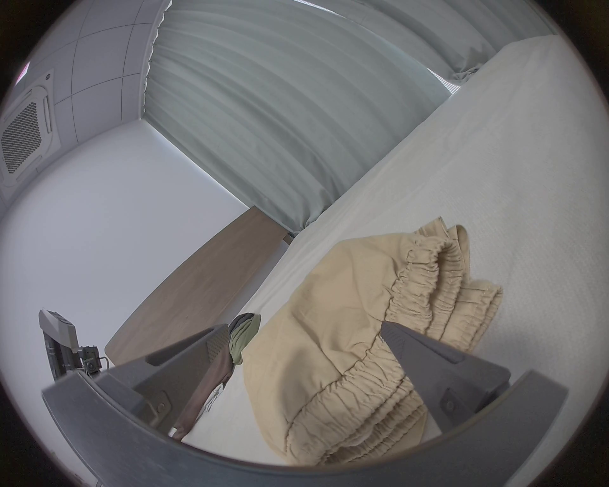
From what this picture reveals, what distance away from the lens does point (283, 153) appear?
0.998 meters

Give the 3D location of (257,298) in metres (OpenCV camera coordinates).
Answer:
(-0.219, 0.258, 0.739)

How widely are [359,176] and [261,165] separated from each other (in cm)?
71.2

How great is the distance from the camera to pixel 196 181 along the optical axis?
50.31 inches

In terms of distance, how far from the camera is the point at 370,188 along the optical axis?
0.501 m

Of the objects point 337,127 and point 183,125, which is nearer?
point 337,127

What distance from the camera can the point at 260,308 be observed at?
1.868 feet

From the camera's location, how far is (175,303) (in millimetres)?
756

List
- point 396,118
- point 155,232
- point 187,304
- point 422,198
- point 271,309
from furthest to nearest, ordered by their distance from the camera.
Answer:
point 155,232, point 187,304, point 396,118, point 271,309, point 422,198

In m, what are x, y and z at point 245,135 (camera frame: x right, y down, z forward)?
(-0.421, -0.783, 1.021)

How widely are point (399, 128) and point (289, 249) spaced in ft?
3.328

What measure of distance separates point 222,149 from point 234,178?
264mm

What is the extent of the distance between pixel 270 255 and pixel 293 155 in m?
0.724

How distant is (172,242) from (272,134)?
996 millimetres

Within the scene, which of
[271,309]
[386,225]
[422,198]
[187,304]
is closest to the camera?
[422,198]

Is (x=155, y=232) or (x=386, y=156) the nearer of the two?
(x=386, y=156)

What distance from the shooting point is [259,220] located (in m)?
1.346

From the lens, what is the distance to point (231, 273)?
1018 millimetres

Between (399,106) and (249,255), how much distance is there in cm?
128.8

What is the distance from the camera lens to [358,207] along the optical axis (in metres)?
0.463

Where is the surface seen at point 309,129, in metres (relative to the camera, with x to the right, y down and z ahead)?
(0.033, -0.681, 0.855)

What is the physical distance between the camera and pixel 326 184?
1045 millimetres

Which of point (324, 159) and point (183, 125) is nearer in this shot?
point (324, 159)
